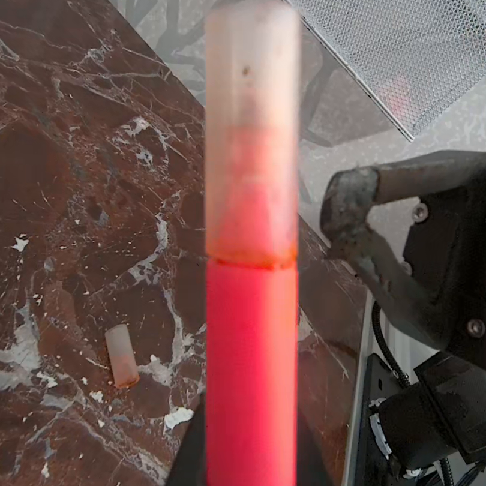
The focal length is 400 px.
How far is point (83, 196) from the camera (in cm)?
34.9
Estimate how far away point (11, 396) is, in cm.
22.1
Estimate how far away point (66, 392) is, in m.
0.242
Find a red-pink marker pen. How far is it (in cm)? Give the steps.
Position in the image: (251, 32)
Edges: (206, 278), (297, 278)
Apparent size = 297 − 206 = 91 px
Real size ≈ 1.4 cm
Depth = focal length × real size ÷ apparent size = 400 × 1.4 ÷ 91 = 6.2 cm
